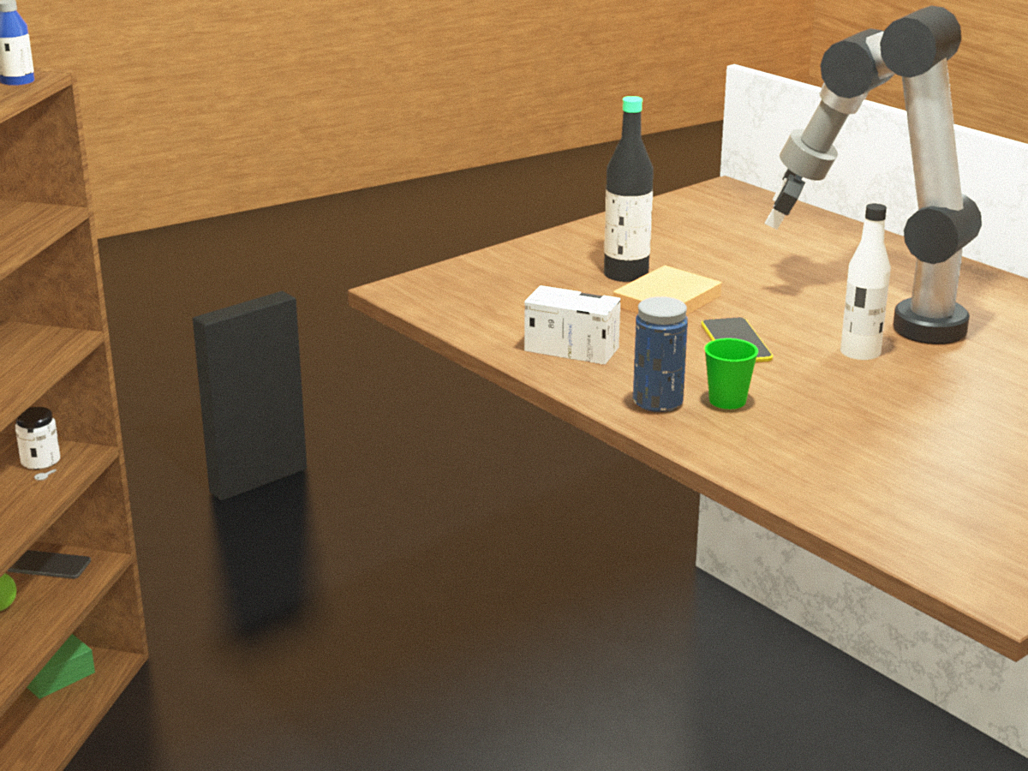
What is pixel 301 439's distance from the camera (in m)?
3.87

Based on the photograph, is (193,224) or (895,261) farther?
(193,224)

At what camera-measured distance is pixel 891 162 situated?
2790 mm

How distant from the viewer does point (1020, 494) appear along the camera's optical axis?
78.73 inches

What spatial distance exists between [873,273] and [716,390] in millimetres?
308

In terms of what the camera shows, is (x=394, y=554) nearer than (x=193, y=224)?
Yes

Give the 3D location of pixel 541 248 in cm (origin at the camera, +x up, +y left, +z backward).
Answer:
(23.9, -4.9, -275.7)

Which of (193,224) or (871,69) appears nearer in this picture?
(871,69)

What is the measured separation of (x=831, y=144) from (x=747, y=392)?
0.48 metres

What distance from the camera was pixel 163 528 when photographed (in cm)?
366.9

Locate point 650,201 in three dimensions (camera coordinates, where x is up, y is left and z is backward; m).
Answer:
(0.301, -0.224, -2.581)

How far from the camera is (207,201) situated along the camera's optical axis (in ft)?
18.02

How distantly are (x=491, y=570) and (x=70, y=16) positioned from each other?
2562 millimetres

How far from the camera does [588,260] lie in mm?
2707

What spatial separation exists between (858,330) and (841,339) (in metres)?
0.04

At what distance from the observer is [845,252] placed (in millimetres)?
2744

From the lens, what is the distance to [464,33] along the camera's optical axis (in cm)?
576.9
